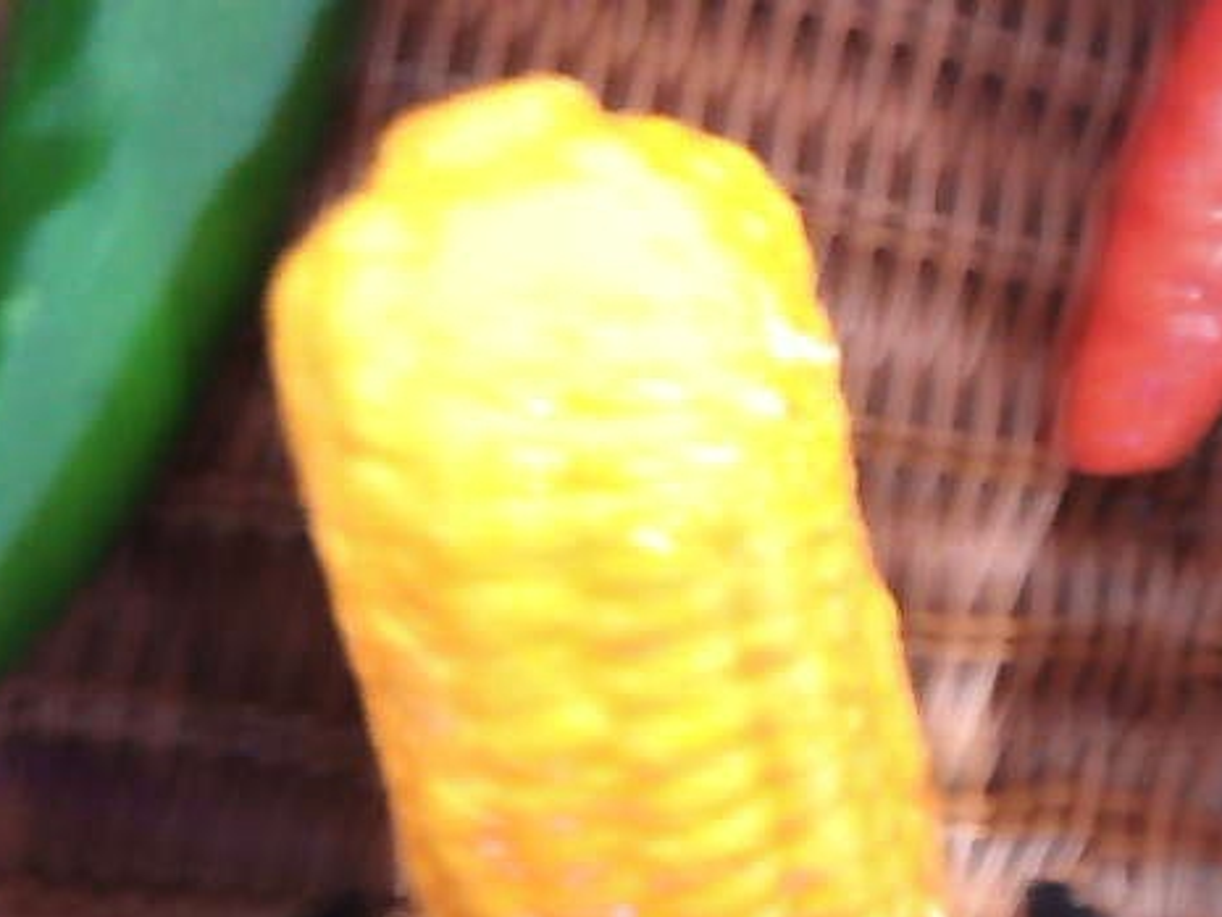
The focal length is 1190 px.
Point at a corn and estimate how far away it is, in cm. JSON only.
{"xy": [632, 739], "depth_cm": 9.8}
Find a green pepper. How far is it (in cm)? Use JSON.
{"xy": [53, 395], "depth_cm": 10.4}
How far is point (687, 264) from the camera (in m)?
0.098
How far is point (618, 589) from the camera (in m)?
0.096
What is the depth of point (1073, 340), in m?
0.149
